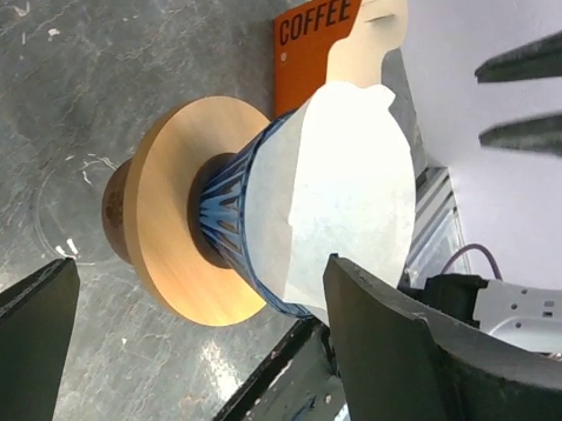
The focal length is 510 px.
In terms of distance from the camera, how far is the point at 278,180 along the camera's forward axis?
18.9 centimetres

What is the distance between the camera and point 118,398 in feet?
1.244

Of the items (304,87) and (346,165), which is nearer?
(346,165)

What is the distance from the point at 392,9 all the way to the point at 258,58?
130mm

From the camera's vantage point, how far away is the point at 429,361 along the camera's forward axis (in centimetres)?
8.5

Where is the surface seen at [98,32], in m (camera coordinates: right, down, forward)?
(-0.136, -0.133, 0.361)

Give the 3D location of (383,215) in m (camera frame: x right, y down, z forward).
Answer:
(0.043, 0.002, 0.227)

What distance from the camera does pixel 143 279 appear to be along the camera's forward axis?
0.233 metres

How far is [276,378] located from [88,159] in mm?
303

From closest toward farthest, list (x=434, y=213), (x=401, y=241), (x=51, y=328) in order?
(x=51, y=328) < (x=401, y=241) < (x=434, y=213)

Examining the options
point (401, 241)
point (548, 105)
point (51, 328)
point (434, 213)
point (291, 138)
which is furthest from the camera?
point (434, 213)

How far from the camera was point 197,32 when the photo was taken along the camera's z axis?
1.445 feet

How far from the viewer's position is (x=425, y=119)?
2.735 feet

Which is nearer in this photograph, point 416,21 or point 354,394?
point 354,394

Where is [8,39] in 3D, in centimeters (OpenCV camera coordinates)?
(-17.8, -11.3, 30.9)

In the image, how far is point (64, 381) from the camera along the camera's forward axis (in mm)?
344

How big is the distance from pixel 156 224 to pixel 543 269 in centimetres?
79.9

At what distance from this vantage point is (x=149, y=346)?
402 mm

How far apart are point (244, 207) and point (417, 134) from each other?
2.096 feet

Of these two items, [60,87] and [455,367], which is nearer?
[455,367]

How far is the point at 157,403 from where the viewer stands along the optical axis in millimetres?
410

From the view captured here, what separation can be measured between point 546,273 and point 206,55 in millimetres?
684

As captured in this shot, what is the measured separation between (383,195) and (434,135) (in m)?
0.654
